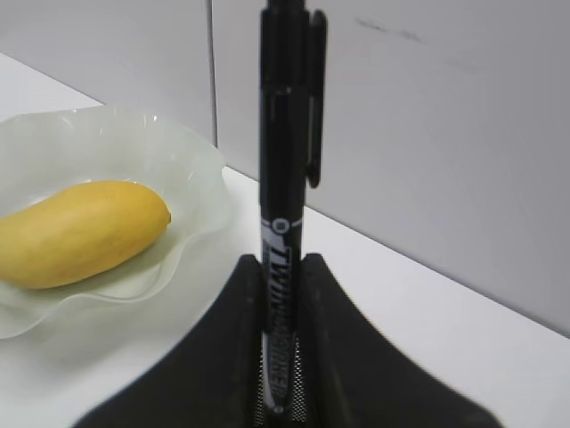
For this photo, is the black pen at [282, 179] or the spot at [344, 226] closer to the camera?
Depth-wise, of the black pen at [282, 179] and the spot at [344, 226], the nearer is the black pen at [282, 179].
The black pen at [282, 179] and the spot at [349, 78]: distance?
The distance separating the black pen at [282, 179] and the spot at [349, 78] is roughly 215 mm.
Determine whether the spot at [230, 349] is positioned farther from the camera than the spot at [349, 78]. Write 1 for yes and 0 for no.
0
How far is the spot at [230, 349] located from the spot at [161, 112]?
The actual distance between the spot at [230, 349] and the spot at [161, 112] is close to 390 mm.
